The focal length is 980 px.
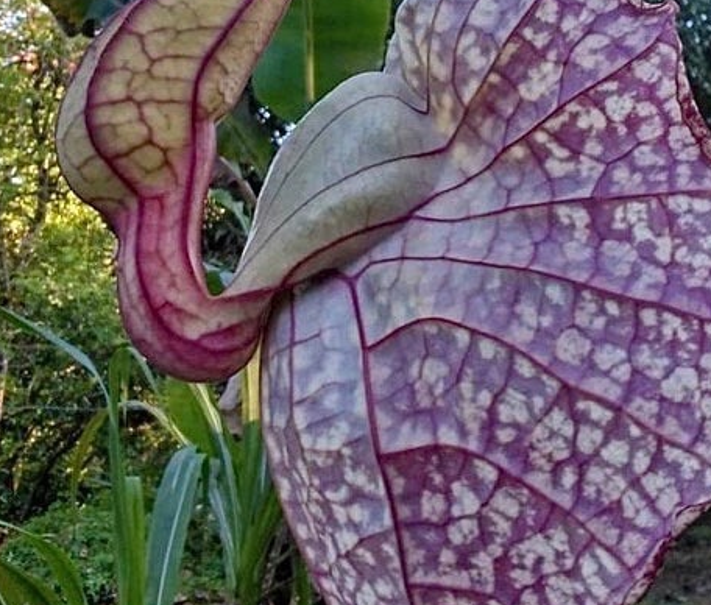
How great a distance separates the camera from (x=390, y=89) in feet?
0.91

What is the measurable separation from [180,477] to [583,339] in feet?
2.79

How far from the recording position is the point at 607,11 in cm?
24

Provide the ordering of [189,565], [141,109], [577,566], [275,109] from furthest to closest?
1. [189,565]
2. [275,109]
3. [141,109]
4. [577,566]

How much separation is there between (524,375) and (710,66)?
4.29m

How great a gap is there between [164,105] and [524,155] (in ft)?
0.33

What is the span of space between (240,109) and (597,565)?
3.58ft

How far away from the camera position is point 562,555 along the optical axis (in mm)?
222

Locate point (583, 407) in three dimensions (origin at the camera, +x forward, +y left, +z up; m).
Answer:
(0.22, -0.05, -0.02)

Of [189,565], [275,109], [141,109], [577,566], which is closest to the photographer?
[577,566]

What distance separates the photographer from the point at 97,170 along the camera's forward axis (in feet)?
0.92

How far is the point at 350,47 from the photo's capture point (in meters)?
1.16

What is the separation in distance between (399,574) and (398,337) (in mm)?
57

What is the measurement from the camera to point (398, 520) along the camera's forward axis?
0.77 feet

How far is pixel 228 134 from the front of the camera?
4.31 feet

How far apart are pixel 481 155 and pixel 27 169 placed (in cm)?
414

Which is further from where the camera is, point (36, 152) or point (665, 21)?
point (36, 152)

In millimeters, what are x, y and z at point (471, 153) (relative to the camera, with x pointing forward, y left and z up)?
(256, -30, 39)

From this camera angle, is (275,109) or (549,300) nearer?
(549,300)

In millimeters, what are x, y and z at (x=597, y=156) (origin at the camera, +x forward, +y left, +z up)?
(240, -60, 36)

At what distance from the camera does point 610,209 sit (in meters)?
0.24

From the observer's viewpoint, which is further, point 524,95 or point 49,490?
point 49,490

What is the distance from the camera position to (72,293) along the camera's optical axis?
3903mm
